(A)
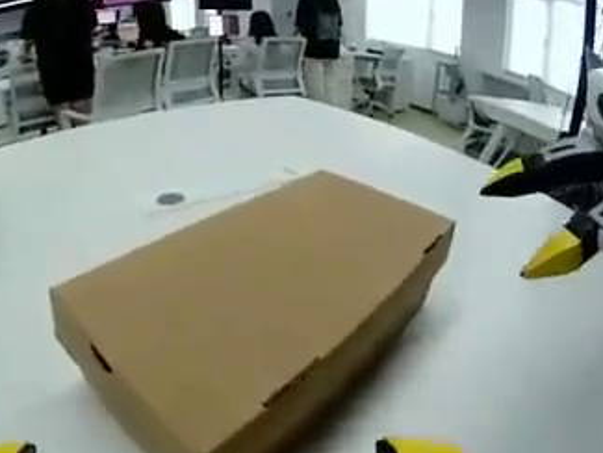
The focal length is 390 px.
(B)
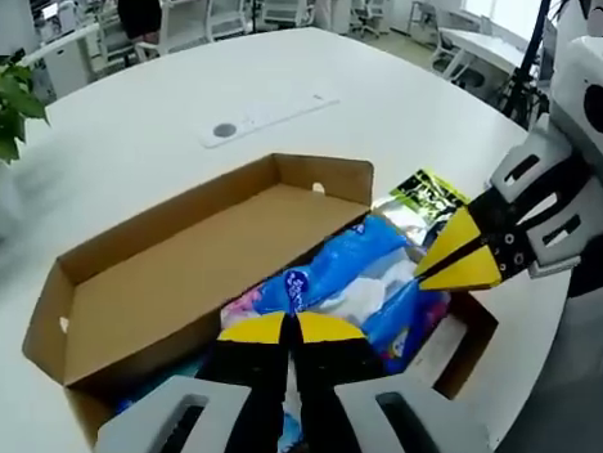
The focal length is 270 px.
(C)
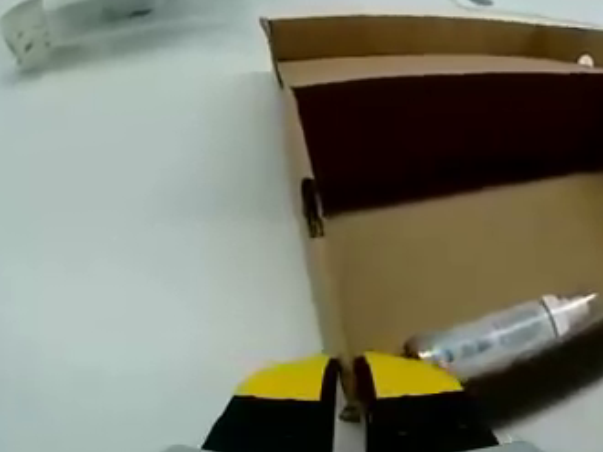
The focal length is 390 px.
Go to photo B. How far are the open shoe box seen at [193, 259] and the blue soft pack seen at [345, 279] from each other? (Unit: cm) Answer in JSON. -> {"value_cm": 15.1}
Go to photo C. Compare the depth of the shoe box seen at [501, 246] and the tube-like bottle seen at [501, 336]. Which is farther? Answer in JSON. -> {"value": "shoe box"}
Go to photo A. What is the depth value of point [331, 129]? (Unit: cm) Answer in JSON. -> {"value_cm": 93.1}
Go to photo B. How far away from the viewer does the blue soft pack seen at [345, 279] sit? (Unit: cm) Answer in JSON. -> {"value_cm": 13.8}
